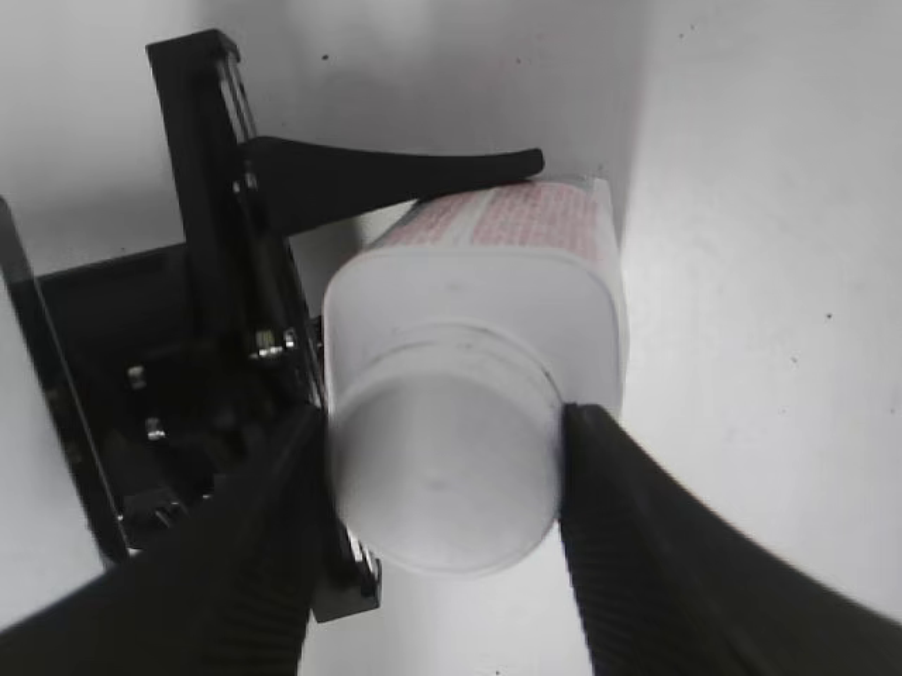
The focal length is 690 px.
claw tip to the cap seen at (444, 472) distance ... 1.6 centimetres
